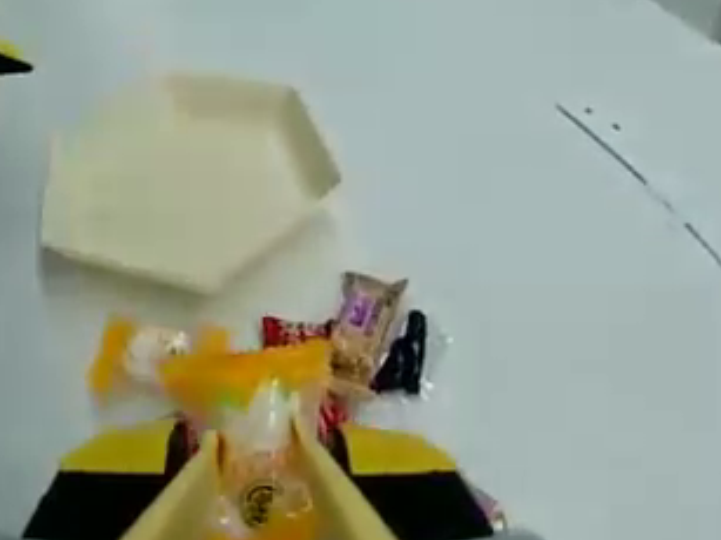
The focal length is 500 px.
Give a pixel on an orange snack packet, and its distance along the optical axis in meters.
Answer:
[252,468], 0.119 meters

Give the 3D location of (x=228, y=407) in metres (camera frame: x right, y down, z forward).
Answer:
(-0.035, 0.039, 0.132)

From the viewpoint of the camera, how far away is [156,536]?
64 mm

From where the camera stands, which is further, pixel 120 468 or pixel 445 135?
pixel 445 135

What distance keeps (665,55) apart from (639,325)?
54.7 cm

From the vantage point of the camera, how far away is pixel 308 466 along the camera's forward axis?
0.341 feet

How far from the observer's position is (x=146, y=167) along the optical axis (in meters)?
0.344

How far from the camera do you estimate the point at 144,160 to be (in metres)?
0.349

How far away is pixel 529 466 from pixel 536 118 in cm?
32.6

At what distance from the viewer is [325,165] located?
33.2cm

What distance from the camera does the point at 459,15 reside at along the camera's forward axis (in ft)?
1.901

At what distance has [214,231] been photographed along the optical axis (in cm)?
31.4

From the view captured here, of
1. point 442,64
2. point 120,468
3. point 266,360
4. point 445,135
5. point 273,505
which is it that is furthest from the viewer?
point 442,64

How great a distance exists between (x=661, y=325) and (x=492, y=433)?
0.529ft

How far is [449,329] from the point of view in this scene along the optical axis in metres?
0.296

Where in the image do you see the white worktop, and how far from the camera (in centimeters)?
(503, 111), 44.6 centimeters

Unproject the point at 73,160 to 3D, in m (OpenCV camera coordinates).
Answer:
(-0.214, -0.080, 0.321)

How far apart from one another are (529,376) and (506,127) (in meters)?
0.243

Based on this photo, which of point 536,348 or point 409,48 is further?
point 409,48
